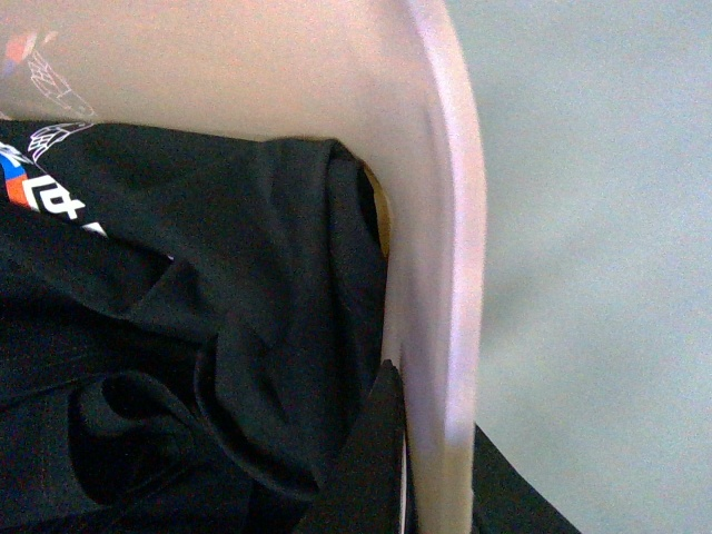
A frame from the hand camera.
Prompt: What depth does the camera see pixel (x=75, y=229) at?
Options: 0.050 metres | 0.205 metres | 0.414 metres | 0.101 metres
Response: 0.205 metres

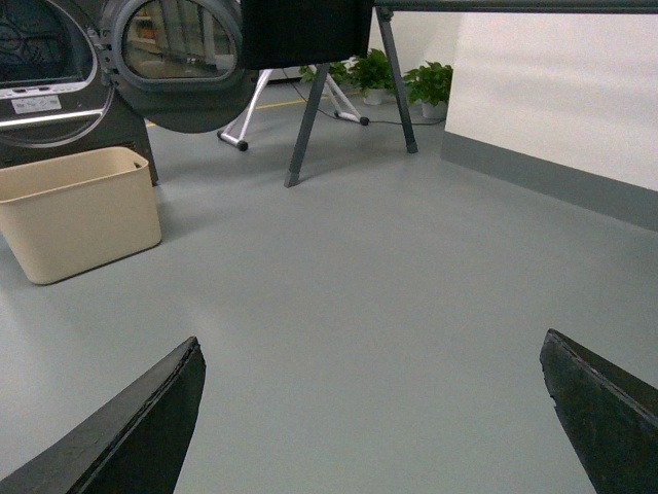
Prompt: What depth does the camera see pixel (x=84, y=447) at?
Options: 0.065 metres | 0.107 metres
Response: 0.065 metres

